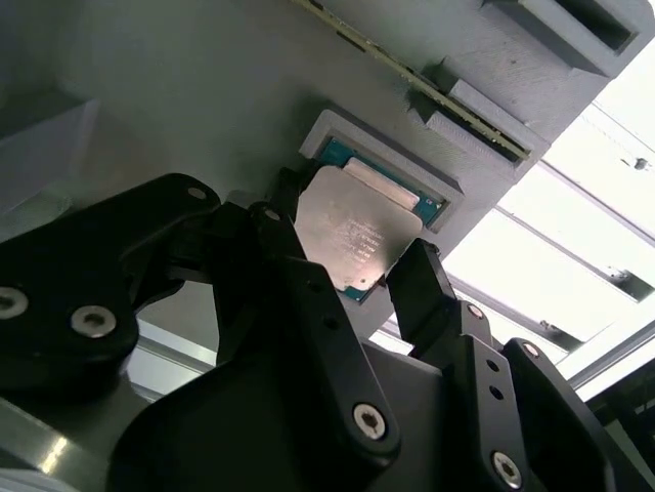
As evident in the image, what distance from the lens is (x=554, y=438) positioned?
0.295ft

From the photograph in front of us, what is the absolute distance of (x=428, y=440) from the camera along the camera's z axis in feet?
0.24

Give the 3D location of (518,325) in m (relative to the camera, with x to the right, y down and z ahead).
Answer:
(0.094, 0.040, 0.196)

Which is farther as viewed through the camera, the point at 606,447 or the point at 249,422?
the point at 606,447

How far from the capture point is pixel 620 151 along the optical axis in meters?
0.15

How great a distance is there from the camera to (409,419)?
74 millimetres

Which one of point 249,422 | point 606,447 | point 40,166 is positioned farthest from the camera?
point 40,166

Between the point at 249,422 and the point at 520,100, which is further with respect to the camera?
the point at 520,100

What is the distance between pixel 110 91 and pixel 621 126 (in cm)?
18.1

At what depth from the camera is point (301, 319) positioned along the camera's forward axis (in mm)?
76

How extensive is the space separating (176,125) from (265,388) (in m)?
0.11

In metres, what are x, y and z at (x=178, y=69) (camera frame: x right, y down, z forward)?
(-0.049, -0.057, 0.132)

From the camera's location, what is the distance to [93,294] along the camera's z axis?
6.5cm

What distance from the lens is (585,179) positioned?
155 millimetres

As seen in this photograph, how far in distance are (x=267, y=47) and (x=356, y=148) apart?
0.04 metres

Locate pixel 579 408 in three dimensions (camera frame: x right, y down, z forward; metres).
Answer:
(0.059, 0.038, 0.094)

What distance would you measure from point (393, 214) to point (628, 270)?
118 millimetres

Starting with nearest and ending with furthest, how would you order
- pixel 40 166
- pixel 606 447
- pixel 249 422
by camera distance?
pixel 249 422, pixel 606 447, pixel 40 166

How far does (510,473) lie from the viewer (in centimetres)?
6.4

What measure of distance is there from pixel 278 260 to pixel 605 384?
21.2 centimetres

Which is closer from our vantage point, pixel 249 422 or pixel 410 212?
pixel 249 422

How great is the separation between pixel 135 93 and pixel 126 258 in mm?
85

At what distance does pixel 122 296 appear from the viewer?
0.07 metres
